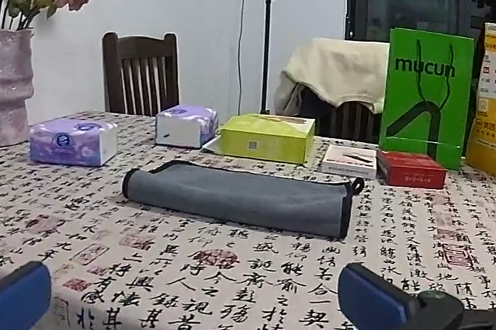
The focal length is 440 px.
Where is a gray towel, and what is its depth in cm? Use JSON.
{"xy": [232, 195], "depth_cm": 55.6}
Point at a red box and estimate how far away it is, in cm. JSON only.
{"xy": [401, 169], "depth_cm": 69.8}
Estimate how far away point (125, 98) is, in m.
1.44
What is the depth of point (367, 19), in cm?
223.9
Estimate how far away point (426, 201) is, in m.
0.64
